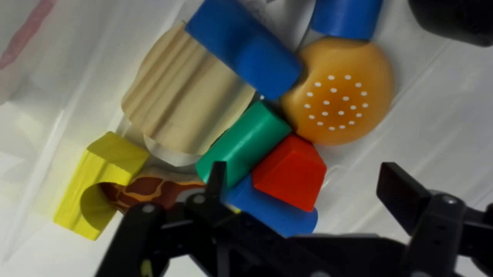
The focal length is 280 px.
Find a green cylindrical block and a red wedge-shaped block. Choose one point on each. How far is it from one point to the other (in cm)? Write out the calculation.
Green cylindrical block: at (246, 141), depth ≈ 16.7 cm
Red wedge-shaped block: at (292, 171), depth ≈ 16.4 cm
Gap across the image ≈ 3.2 cm
Depth gap = 16.7 - 16.4 = 0.3 cm
Total distance = √(gap across the image² + depth gap²) = √(3.2² + 0.3²) = 3.2 cm
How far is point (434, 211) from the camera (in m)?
0.101
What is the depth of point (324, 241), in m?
0.094
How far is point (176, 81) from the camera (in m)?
0.163
